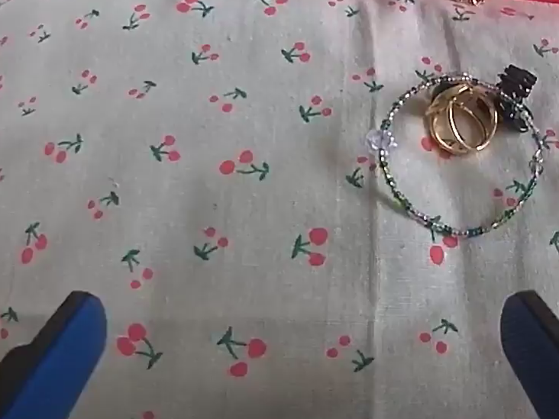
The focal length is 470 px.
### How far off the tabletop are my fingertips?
The drop is 1.8cm.

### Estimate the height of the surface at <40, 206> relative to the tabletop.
Its height is 0.0cm.

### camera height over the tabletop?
It's 14.8cm up.

